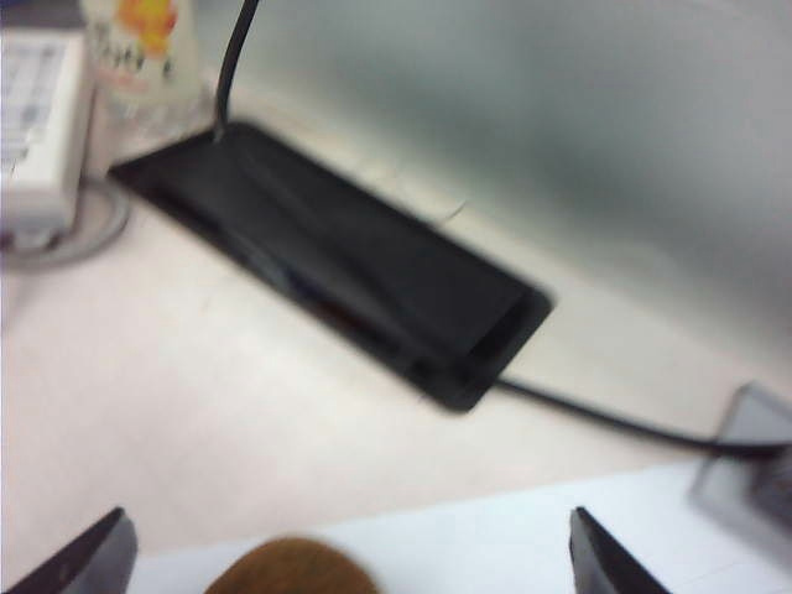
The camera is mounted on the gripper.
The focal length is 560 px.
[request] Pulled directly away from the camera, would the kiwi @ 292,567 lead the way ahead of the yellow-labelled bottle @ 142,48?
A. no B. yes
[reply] A
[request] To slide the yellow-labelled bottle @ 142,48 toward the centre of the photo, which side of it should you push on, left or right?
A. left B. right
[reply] A
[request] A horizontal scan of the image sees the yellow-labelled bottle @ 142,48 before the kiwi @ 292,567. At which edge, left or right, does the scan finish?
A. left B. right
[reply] B
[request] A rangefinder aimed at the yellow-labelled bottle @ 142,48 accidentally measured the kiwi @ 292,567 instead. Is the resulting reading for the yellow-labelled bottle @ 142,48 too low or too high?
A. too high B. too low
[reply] B
